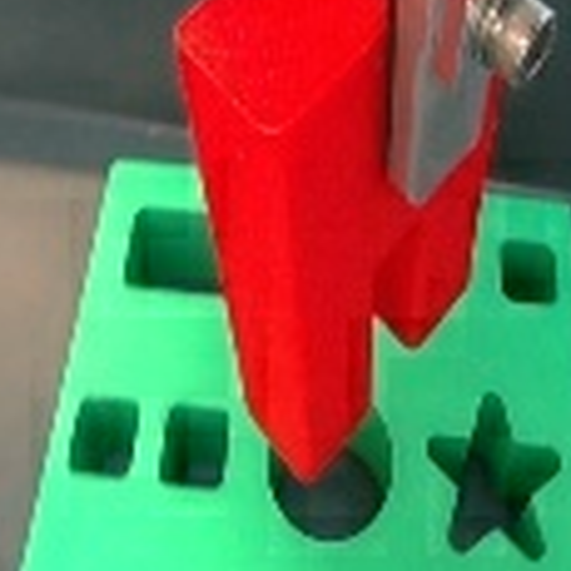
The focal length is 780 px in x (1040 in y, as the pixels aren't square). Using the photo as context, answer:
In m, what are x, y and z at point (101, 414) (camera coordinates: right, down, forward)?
(-0.080, 0.042, 0.349)

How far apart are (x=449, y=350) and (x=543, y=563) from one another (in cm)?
7.9

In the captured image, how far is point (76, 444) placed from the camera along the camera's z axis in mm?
339

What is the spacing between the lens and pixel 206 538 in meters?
0.32

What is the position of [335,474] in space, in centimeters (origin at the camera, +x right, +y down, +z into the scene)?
(2.4, 6.7, 37.0)

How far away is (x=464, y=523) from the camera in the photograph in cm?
35.8

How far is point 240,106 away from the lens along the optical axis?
126mm

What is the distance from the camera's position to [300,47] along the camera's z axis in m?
0.13

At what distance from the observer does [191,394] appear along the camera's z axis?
1.116 feet

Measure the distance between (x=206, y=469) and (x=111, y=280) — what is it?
7.9 cm

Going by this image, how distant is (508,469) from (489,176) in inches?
6.06

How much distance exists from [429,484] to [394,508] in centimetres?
1.7

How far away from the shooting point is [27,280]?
0.42 meters

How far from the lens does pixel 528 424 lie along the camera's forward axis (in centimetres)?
32.8

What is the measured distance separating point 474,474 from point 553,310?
69mm

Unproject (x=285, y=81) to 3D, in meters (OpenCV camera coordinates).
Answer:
(0.000, -0.025, 0.127)

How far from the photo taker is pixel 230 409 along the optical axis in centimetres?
33.7

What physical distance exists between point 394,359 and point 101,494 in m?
0.13
